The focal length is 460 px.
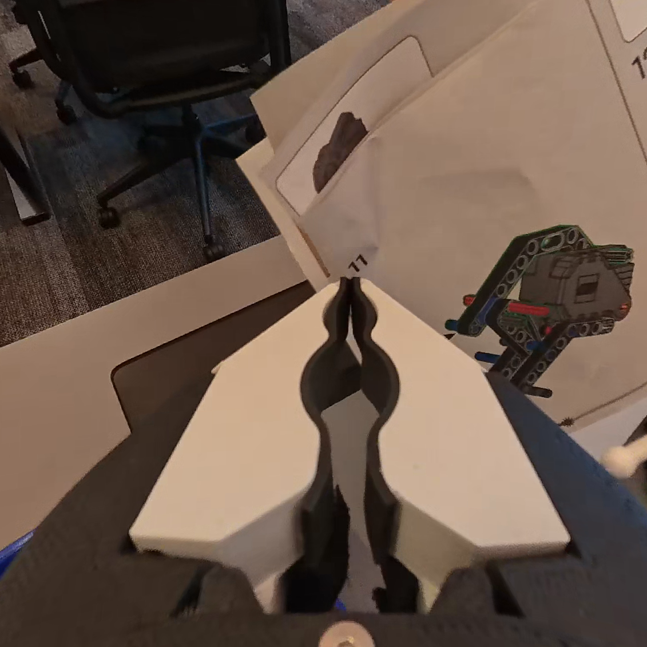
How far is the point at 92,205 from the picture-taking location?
157.8 centimetres

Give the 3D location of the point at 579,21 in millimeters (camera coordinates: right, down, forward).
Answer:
(68, -80, 120)

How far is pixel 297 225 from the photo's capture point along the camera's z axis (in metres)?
0.136

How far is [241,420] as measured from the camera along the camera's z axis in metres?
0.084

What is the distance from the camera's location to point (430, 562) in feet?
0.219

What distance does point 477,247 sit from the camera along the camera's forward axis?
134mm

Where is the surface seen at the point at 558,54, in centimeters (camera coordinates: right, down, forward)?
(6.3, -7.2, 12.1)

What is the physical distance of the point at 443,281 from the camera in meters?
0.137

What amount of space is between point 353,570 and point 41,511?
7.89 inches

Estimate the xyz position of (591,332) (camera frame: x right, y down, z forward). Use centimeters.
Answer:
(8.8, 0.3, 14.4)

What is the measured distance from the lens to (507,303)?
0.140 metres

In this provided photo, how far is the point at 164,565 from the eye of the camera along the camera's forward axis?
0.062m

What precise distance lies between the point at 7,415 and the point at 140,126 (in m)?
1.755

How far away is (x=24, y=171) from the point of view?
5.147 feet
